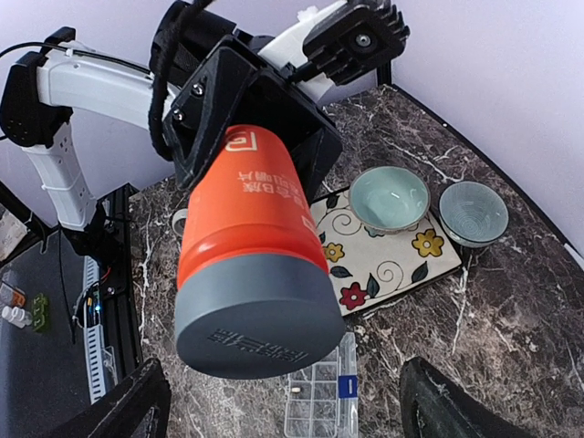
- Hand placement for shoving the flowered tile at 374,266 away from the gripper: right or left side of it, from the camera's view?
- left
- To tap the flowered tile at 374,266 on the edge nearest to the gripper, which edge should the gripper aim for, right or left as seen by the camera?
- left
